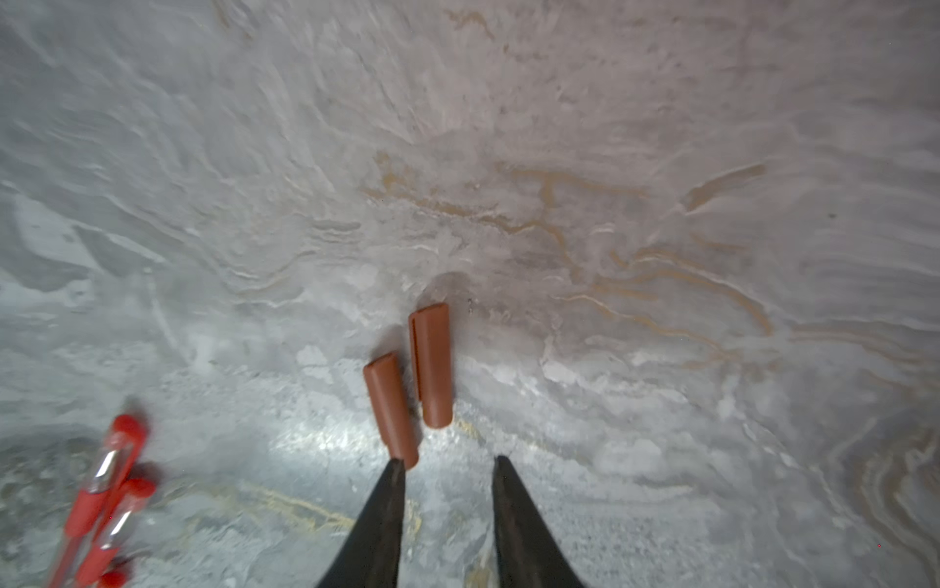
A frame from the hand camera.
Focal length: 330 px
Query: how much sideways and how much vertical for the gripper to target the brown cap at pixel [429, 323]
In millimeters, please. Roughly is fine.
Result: left: 5 and up: 29
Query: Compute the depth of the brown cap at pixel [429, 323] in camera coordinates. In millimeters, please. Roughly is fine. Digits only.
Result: 108
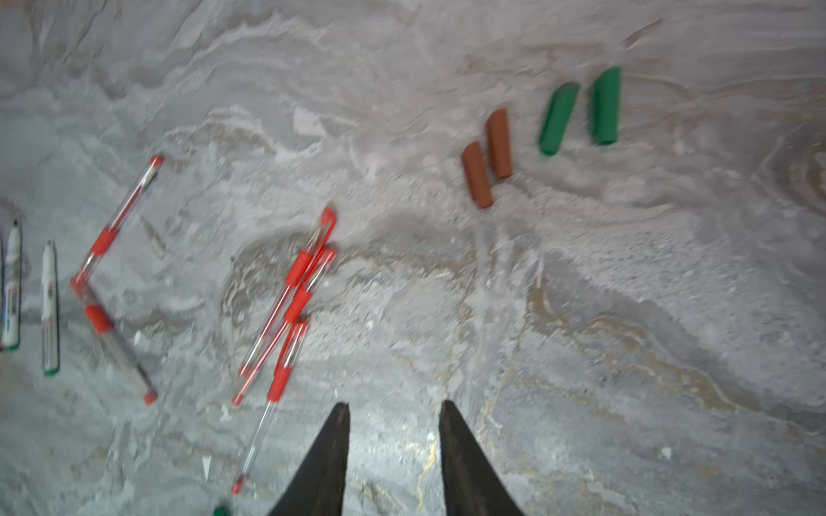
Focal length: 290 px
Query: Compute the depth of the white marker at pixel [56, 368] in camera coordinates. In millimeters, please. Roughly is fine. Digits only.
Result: 304
